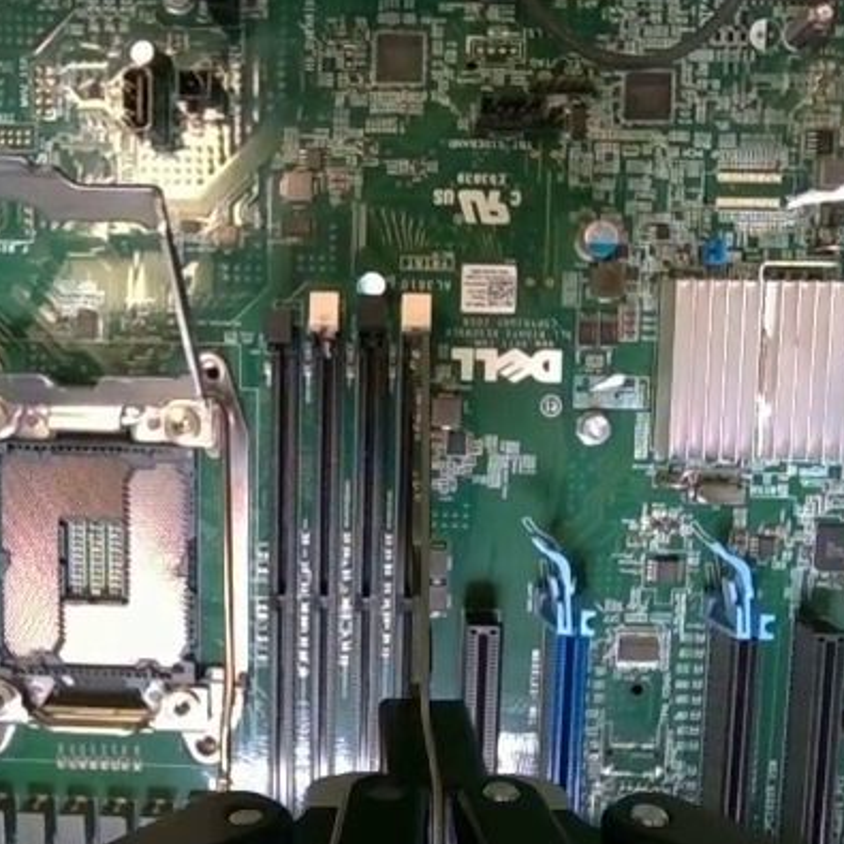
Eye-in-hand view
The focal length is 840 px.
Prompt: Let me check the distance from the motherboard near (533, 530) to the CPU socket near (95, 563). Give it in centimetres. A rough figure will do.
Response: About 11 cm apart.

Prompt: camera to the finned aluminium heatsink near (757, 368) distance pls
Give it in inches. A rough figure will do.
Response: About 8 in from the camera.

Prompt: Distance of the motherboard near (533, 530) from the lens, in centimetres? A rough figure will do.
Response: The camera is 21 cm from the motherboard near (533, 530).

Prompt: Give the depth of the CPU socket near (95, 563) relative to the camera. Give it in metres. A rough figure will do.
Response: The depth is 0.21 m.

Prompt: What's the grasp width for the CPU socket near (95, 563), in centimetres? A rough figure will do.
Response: Just about 5 cm.

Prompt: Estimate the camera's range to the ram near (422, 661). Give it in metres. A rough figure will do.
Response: Somewhere near 0.21 m.

